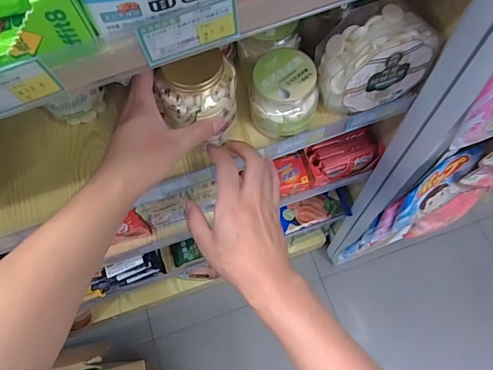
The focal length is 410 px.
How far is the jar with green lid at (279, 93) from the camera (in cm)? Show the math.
Edge pixels: (283, 47), (283, 138)
Real span: about 11.1 cm
Span in the image = 138 - 47 = 91 px
Distance = focal length * real span / span in the image = 410 * 11.1 / 91 = 50.0 cm
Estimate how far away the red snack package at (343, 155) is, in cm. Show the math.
Edge pixels: (309, 168), (384, 145)
Real span: about 14.2 cm
Span in the image = sqrt((384 - 309)^2 + (168 - 145)^2) = 78 px
Distance = focal length * real span / span in the image = 410 * 14.2 / 78 = 74.6 cm
